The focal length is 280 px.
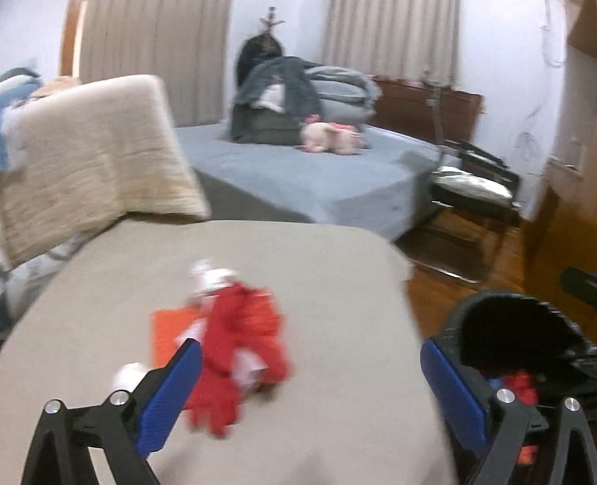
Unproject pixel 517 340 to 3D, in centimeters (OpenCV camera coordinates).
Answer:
(38.2, 16.5, 34.1)

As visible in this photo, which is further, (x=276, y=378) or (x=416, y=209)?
(x=416, y=209)

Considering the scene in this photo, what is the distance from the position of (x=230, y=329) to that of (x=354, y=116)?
1.427 m

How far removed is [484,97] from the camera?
171.6 cm

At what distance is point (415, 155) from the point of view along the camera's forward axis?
152.9 centimetres

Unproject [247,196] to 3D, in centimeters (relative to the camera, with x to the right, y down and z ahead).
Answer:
(-16.1, -14.5, 85.3)

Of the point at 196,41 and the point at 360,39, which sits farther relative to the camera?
the point at 360,39

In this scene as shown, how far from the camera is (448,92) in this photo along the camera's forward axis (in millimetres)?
1878

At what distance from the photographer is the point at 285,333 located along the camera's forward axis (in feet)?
0.971

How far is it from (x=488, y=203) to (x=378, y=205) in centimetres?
54.0

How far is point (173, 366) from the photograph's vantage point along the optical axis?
3.25 inches

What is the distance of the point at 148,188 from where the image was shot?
1.497 ft

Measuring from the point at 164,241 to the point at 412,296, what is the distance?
40.18 inches

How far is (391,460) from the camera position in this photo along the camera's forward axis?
17.1cm

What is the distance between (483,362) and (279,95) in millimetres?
1434

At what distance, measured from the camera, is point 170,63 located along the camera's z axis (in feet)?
6.129

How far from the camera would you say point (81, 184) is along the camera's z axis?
36.8 cm

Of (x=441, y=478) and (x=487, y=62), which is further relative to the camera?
(x=487, y=62)

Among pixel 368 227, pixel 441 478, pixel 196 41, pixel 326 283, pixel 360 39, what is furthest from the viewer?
pixel 360 39

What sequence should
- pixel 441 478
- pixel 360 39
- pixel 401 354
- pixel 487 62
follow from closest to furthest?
pixel 441 478
pixel 401 354
pixel 487 62
pixel 360 39

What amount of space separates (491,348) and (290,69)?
1536 mm

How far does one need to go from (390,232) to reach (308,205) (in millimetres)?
568

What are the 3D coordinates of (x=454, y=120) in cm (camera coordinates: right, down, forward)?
(133.7, -109.4, 192.7)
